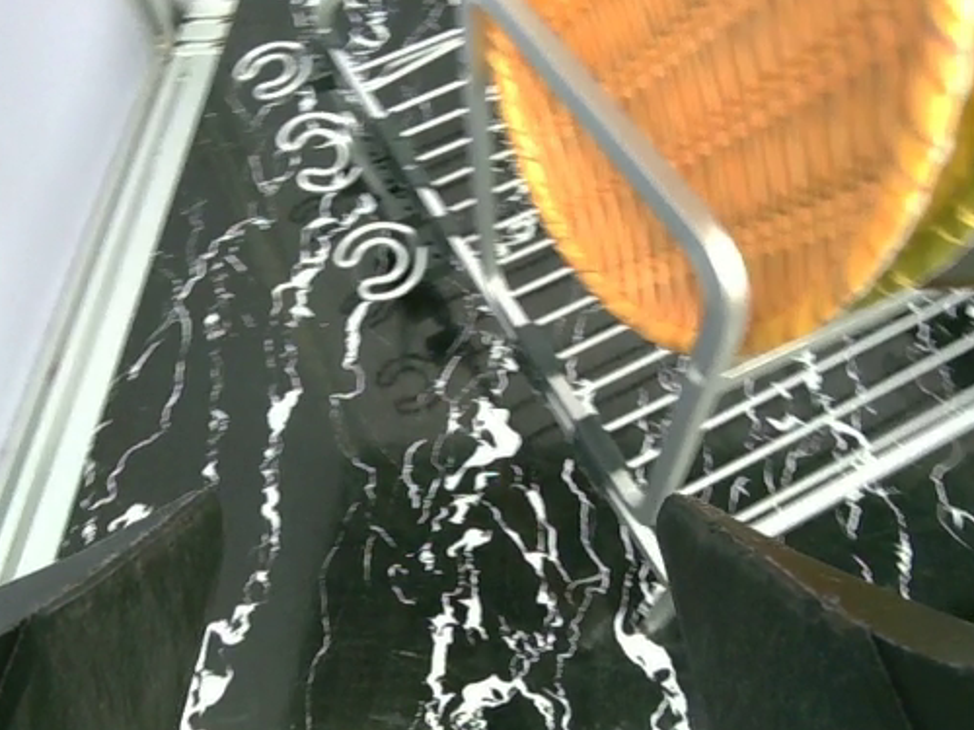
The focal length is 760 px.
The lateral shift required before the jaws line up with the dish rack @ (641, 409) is 0.105 meters right.
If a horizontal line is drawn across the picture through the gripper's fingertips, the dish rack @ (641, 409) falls above it.
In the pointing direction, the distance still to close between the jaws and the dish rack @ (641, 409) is 0.198 meters.
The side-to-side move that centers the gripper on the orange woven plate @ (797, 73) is 0.071 meters right.
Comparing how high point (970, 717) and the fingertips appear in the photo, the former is lower.
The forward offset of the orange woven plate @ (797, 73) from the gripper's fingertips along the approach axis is 0.072 meters.
